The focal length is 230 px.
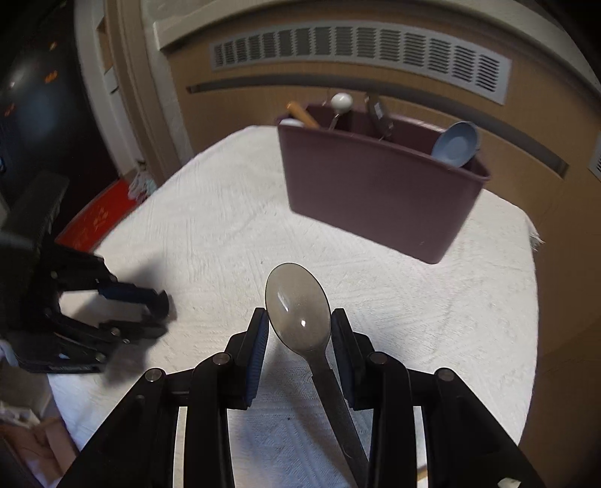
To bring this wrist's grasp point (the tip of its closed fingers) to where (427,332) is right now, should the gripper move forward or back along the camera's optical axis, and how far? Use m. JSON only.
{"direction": "forward", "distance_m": 0.029}

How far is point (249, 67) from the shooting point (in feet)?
1.171

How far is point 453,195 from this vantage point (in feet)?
0.458

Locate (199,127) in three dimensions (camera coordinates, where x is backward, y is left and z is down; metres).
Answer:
(-0.574, 0.299, -0.383)

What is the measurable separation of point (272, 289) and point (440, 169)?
14.2 centimetres

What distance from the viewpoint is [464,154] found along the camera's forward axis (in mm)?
155

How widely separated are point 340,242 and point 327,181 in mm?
62

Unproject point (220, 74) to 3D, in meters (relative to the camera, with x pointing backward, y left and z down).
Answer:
(-0.399, 0.185, -0.424)

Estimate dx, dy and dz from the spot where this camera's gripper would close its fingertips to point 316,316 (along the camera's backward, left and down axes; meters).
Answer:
(-0.005, -0.009, 0.000)

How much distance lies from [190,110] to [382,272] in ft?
2.254

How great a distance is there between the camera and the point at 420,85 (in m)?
0.240

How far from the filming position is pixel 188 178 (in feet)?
1.066

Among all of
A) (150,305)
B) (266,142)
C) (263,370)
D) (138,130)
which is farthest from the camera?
(138,130)

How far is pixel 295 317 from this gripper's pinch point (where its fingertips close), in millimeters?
6

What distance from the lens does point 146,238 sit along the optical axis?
249 millimetres

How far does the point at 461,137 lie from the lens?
6.05 inches

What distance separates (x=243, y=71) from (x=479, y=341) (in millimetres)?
586

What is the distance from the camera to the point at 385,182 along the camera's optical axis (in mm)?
167

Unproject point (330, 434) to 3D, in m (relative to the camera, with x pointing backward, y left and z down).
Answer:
(-0.120, -0.021, 0.120)

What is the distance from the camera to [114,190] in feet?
4.698

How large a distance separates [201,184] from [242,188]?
0.072 metres

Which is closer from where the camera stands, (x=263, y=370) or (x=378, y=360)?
(x=378, y=360)

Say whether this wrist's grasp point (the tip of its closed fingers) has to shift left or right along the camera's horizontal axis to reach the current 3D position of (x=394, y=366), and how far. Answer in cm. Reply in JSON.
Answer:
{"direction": "right", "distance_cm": 3.2}

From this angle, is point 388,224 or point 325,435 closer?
point 325,435

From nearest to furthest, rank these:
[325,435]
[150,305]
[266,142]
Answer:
1. [325,435]
2. [150,305]
3. [266,142]

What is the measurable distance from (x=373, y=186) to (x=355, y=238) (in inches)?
2.55

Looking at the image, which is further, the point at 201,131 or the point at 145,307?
the point at 201,131
